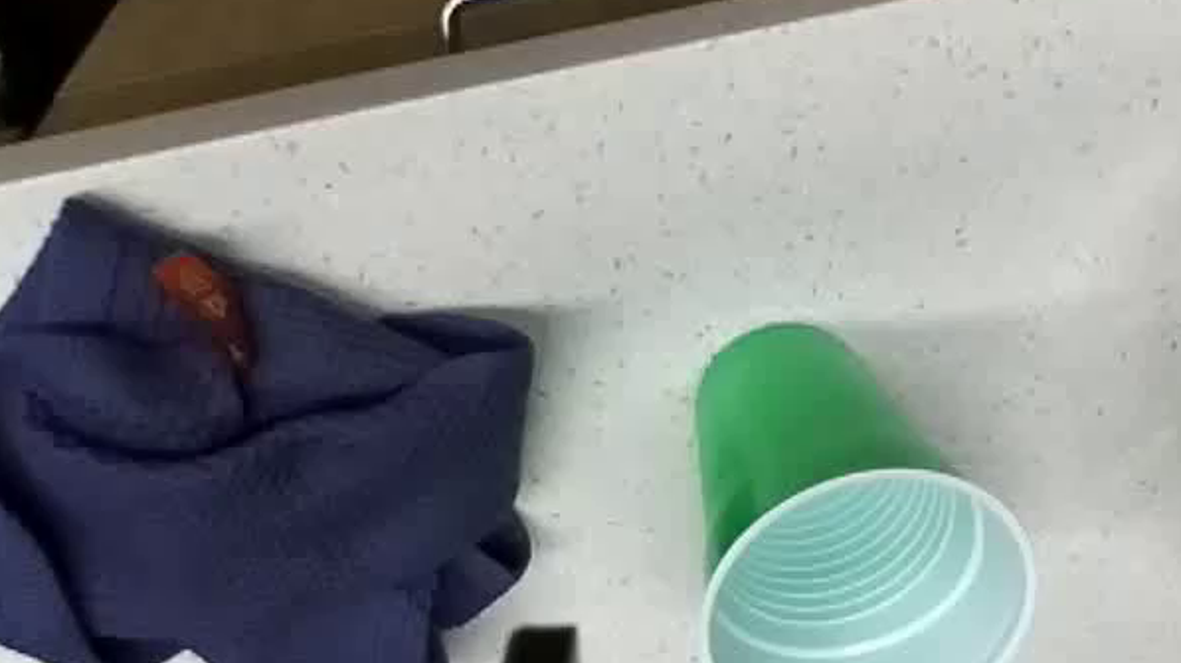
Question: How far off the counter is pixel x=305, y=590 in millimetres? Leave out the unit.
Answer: 49

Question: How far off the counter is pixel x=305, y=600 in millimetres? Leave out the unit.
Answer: 47

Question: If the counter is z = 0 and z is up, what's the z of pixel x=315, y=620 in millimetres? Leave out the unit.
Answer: 40

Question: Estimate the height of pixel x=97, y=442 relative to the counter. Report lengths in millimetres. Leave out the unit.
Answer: 45

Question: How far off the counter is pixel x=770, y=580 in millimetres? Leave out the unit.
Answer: 67

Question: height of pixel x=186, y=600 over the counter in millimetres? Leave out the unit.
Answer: 50

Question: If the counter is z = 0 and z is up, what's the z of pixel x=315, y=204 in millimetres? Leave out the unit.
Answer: 0

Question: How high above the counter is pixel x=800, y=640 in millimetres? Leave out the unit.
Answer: 83

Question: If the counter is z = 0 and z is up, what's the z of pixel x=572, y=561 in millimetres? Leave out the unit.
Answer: 0

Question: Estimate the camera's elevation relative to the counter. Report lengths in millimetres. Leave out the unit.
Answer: 409

